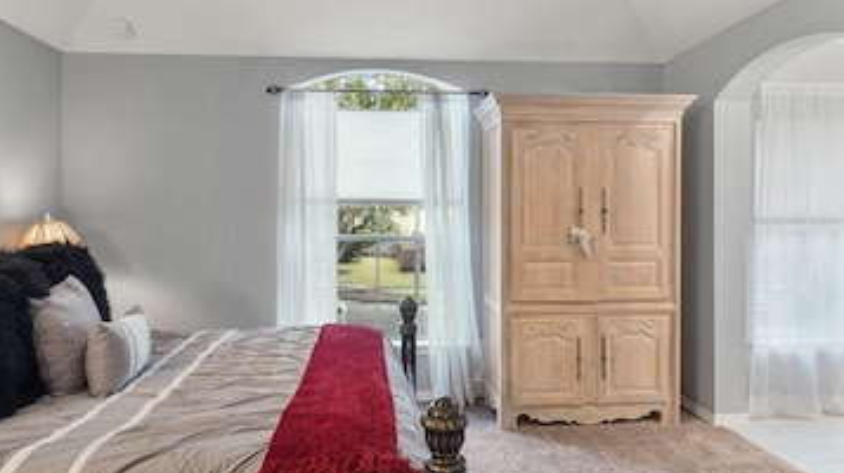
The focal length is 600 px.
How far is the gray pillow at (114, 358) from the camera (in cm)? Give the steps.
Edge pixels: (140, 309), (92, 395)
True size ~ 33.8 cm
Apparent size = sqrt((140 - 92)**2 + (395 - 309)**2) = 98 px
Distance from the camera = focal length * true size / apparent size = 600 * 33.8 / 98 = 206.9 cm
